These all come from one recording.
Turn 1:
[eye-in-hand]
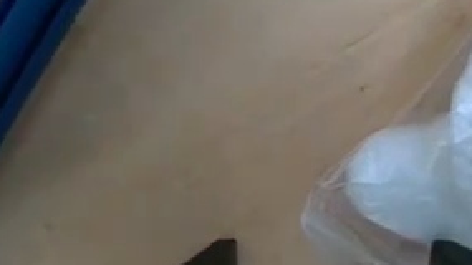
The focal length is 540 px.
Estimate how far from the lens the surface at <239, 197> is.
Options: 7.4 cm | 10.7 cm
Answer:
10.7 cm
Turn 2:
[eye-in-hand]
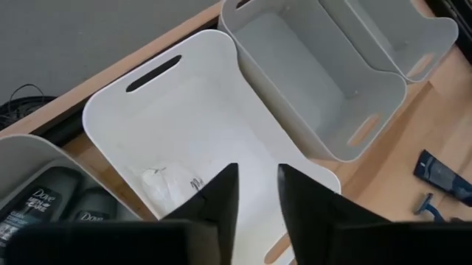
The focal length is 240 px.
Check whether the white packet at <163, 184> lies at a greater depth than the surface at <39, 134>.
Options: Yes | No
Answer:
No
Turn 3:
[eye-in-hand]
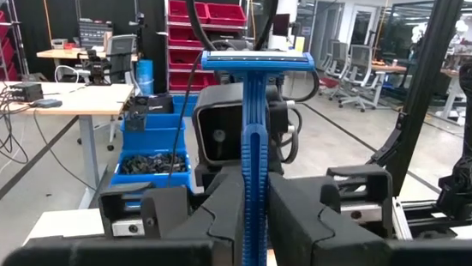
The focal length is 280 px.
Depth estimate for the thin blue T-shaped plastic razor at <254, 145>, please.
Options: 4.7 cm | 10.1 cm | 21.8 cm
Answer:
10.1 cm
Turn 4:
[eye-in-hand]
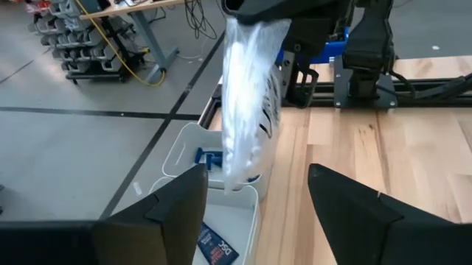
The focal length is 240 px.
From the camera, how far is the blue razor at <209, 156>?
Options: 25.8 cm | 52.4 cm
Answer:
52.4 cm
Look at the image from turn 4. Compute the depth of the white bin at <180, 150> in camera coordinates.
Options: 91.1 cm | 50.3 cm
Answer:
50.3 cm
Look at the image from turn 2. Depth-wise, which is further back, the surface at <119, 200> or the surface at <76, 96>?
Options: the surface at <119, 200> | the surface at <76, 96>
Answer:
the surface at <76, 96>
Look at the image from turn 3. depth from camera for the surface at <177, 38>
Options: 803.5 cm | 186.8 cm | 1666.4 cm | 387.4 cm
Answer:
387.4 cm
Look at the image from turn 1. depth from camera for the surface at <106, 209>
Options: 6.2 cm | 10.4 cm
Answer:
10.4 cm
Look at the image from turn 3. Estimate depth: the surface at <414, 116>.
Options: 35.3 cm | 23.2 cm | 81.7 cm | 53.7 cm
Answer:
53.7 cm
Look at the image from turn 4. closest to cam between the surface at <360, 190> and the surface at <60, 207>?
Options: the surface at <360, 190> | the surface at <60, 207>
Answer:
the surface at <360, 190>
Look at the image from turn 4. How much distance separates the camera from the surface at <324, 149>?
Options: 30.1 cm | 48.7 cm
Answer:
48.7 cm
